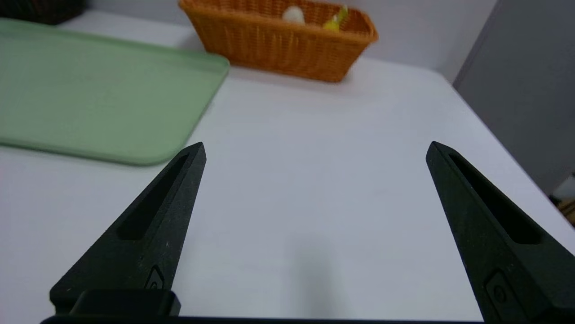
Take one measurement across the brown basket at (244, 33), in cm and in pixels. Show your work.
True size: about 25.2 cm
Edge pixels: (189, 18), (364, 48)
Apparent size = sqrt((364 - 189)^2 + (48 - 18)^2) = 178 px
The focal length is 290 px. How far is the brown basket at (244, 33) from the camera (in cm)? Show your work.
Distance = focal length * true size / apparent size = 290 * 25.2 / 178 = 41.1 cm
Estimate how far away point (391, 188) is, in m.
0.293
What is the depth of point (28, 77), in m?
0.341
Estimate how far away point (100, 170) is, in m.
0.252
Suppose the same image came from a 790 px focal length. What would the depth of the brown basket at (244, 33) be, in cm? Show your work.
Distance = focal length * true size / apparent size = 790 * 25.2 / 178 = 111.8 cm
